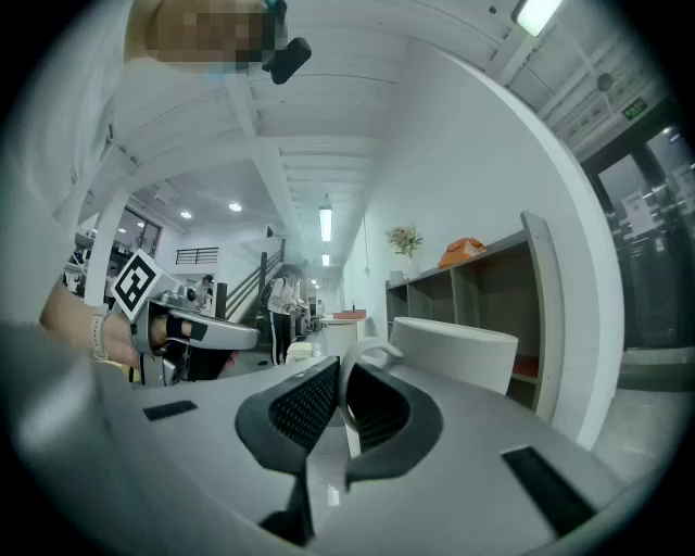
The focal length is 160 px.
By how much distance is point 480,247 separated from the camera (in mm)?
437

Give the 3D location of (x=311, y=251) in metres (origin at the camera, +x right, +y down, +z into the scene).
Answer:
(-0.944, -0.661, 4.210)

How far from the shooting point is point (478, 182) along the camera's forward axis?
43.6 centimetres

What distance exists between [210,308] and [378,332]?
3.73 metres

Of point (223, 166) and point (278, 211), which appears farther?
point (278, 211)

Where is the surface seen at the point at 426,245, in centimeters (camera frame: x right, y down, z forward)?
(41.8, -16.2, 81.0)

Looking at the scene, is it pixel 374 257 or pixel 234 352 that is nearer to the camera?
pixel 234 352

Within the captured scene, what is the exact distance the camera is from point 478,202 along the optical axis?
0.45 meters

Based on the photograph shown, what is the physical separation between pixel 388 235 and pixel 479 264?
0.54 m

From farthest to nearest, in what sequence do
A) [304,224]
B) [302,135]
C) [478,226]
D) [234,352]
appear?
[304,224], [302,135], [478,226], [234,352]

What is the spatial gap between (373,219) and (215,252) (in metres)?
3.78

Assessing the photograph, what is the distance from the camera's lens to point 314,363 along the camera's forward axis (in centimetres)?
9.2

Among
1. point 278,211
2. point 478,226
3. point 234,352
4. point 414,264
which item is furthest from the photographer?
point 278,211

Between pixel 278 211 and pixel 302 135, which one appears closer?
pixel 302 135

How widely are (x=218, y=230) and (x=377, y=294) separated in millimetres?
4159

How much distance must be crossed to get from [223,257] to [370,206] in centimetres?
356.6

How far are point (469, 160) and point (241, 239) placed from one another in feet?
14.85

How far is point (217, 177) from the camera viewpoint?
200.3 cm

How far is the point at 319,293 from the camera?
4.09m

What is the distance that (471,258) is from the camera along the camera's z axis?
0.38 m

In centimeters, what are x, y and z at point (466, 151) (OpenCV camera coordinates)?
(45.7, -48.1, 45.4)

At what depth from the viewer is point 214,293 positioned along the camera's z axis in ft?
9.90

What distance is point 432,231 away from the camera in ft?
2.46
